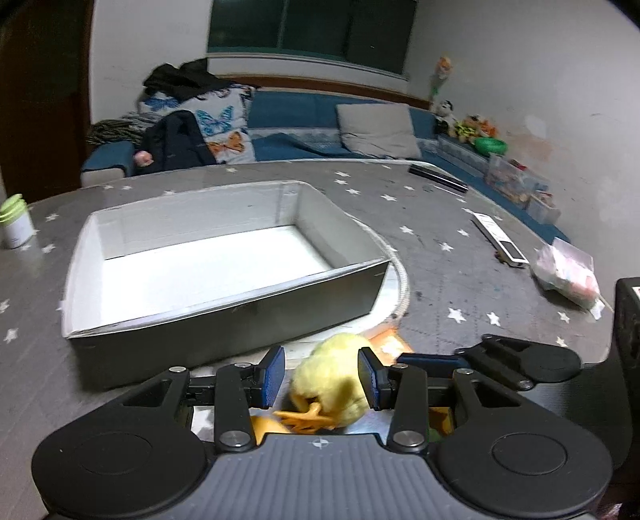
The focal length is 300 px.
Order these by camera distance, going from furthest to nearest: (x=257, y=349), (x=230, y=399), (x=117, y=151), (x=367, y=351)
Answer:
1. (x=117, y=151)
2. (x=257, y=349)
3. (x=367, y=351)
4. (x=230, y=399)

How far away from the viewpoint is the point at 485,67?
5.615ft

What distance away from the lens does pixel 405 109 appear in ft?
6.322

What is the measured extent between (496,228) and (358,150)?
160.6 centimetres

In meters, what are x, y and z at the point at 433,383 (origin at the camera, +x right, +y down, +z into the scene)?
(0.039, 0.036, 0.095)

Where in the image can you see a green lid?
[11,207]

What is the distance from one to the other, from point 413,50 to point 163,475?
346.7cm

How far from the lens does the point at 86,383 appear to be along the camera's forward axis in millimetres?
191

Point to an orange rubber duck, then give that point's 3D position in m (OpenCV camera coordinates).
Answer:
[265, 426], at (-0.036, 0.091, 0.170)

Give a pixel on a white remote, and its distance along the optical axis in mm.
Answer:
[498,242], 469 mm

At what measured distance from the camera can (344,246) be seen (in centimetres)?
33.7

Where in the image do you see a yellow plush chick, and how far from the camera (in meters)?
(331, 384), 0.180 meters

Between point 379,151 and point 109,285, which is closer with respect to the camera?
point 109,285

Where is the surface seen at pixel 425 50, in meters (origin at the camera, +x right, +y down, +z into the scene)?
(1.033, -2.314, 2.169)

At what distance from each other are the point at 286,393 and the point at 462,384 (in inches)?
6.89

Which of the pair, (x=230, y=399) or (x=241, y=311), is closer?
(x=230, y=399)

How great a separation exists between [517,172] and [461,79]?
1108mm

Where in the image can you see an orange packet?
(386, 343)

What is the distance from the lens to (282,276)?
0.336 metres

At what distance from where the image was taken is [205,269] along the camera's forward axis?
12.75 inches

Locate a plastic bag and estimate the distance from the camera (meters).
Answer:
[567,275], 0.358 meters

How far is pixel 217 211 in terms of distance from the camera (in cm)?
35.4

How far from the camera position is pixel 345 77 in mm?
2245
